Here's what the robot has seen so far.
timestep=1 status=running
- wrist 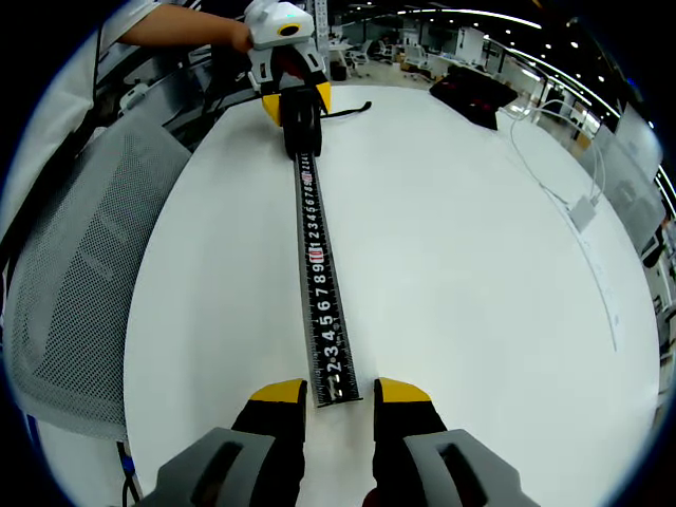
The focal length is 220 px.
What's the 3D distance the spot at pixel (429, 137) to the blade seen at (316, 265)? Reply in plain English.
Estimated: 281 millimeters.
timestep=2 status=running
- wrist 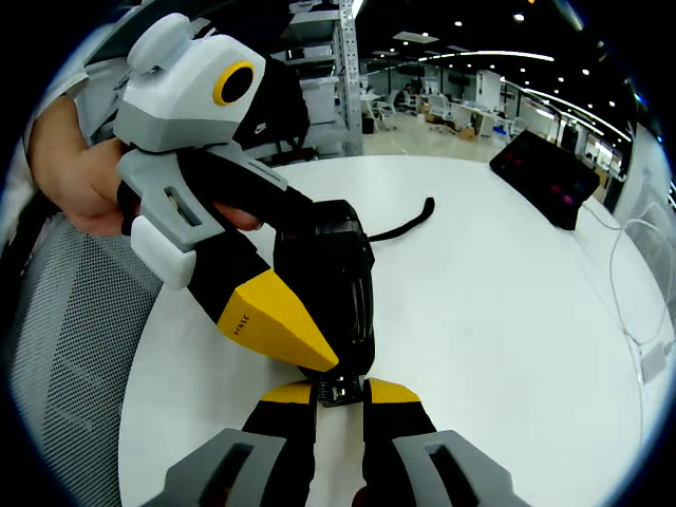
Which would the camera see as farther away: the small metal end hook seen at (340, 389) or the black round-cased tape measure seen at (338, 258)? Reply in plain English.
The small metal end hook sits farther back.
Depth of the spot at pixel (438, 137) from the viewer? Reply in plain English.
3005 millimeters from the camera.
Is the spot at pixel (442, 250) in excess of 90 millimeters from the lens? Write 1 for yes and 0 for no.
1
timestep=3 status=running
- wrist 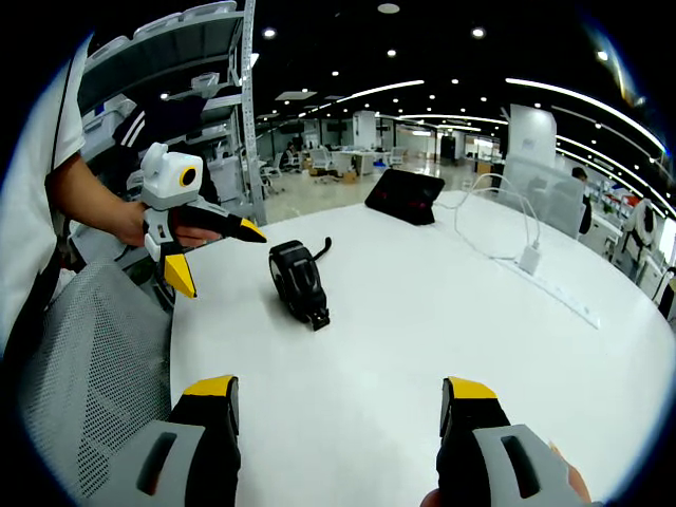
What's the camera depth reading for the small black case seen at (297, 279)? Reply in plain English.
I'd say 250 millimeters.
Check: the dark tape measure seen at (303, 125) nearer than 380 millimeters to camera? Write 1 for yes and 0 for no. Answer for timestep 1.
1
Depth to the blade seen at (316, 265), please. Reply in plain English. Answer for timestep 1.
160 millimeters or so.
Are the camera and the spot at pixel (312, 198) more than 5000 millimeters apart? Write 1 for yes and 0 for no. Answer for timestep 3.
0
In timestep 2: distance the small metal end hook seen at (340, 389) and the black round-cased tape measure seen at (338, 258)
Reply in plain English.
Somewhere around 76 millimeters.
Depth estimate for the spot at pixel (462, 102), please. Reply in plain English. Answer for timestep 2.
About 3349 millimeters.
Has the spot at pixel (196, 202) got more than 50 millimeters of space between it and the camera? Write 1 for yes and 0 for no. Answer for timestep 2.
1
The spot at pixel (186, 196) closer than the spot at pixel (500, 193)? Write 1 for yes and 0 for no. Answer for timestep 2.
1
